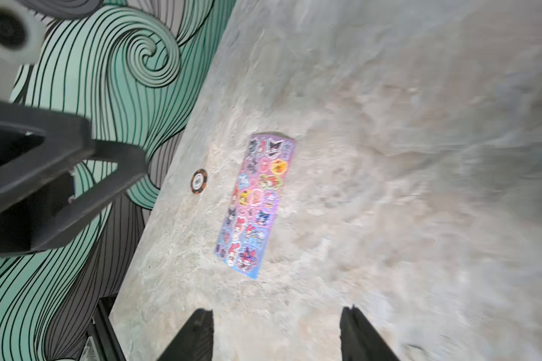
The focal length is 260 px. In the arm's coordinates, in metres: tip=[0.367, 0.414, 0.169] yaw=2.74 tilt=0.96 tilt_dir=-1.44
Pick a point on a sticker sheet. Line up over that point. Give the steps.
Sticker sheet: at (268, 156)
Spot straight below the gripper: (385, 291)
Error right in the image ≈ -0.127 m
Error up in the image ≈ 0.147 m
Image right, in the arm's axes = (cos(yaw), sin(yaw)) = (cos(2.74), sin(2.74)) = (-0.920, 0.391)
Image up, in the arm's axes = (-sin(yaw), cos(yaw)) = (-0.391, -0.920)
Move = error right × image right + error up × image up = -0.127 × (-0.920, 0.391) + 0.147 × (-0.391, -0.920) = (0.059, -0.185) m
Target = tip + move = (0.367, 0.414) + (0.059, -0.185) = (0.426, 0.229) m
Distance to move = √(0.059² + (-0.185)²) = 0.194 m
Lined up before moving (within 0.02 m)? 0.194 ≥ 0.02, so no
